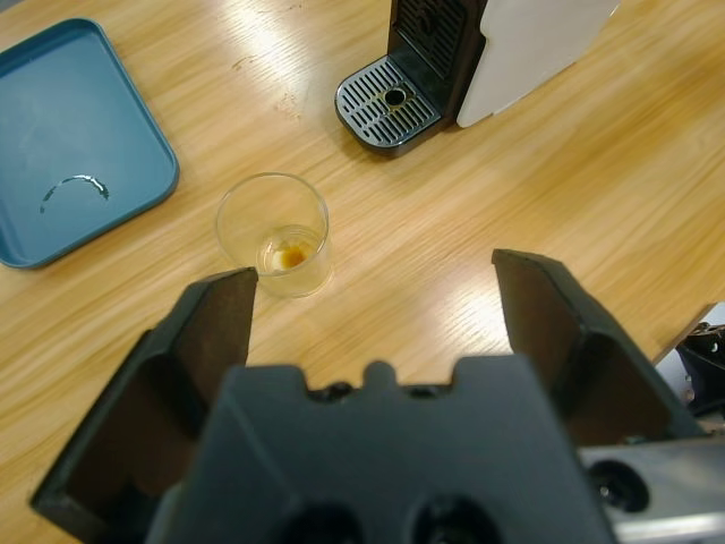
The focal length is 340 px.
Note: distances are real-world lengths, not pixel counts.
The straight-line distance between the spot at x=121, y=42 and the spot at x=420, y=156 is three hundred twenty-eight millimetres.
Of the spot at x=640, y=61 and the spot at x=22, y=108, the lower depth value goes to the spot at x=22, y=108.
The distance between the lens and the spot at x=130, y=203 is two hundred ninety-five millimetres.
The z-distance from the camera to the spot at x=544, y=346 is ninety millimetres.
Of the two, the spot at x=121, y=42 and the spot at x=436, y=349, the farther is the spot at x=121, y=42.
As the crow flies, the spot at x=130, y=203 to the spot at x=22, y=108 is one hundred sixty-two millimetres.
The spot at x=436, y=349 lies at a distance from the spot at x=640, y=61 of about four hundred three millimetres.
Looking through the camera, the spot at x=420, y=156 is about three hundred twenty-four millimetres away.
